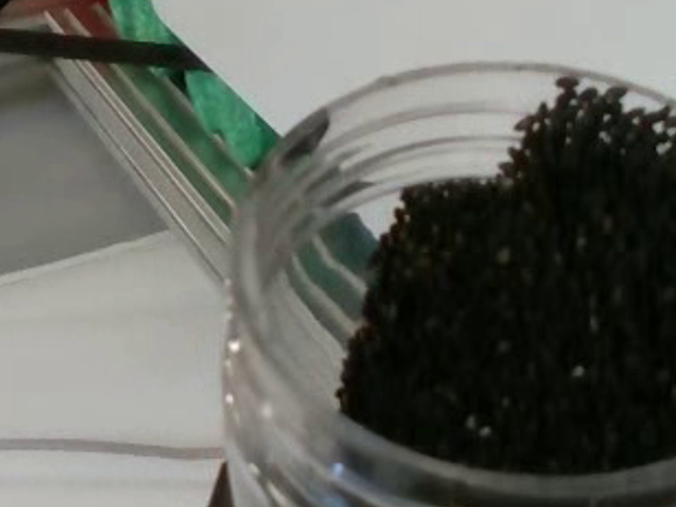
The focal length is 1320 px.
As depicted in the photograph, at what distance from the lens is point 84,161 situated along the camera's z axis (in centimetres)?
107.0

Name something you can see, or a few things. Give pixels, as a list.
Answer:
- jar [523, 398]

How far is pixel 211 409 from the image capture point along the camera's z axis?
84.0 cm

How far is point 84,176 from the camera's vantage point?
3.453ft

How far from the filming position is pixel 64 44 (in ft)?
2.748

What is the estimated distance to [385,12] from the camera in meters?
0.604

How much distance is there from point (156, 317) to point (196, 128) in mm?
153

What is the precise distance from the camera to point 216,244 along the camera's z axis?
904 millimetres

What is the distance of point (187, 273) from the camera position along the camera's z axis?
957 mm

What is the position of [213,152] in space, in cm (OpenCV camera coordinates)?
(-8.9, -7.3, 95.1)

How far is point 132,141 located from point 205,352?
7.91 inches

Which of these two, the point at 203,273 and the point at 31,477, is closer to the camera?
the point at 31,477

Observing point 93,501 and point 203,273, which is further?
point 203,273

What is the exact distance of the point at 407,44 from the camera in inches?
23.44

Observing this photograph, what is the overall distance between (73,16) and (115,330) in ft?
1.132

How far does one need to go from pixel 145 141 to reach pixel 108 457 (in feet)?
0.897

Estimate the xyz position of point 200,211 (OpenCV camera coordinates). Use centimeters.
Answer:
(-9.5, -2.9, 91.4)
